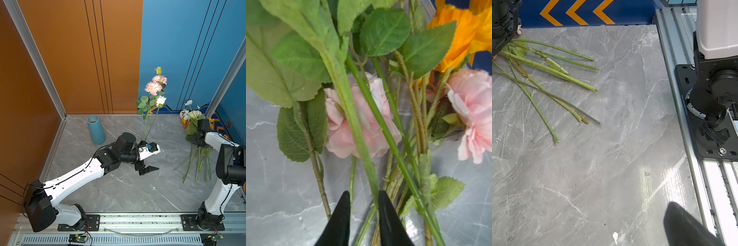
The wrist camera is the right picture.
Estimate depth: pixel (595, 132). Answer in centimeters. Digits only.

40.6

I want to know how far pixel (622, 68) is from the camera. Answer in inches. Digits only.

19.4

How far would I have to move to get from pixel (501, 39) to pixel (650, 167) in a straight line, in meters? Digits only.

0.347

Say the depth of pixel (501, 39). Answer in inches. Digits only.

13.6

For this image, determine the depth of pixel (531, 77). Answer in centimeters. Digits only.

45.9

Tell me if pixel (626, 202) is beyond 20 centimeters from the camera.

Yes.

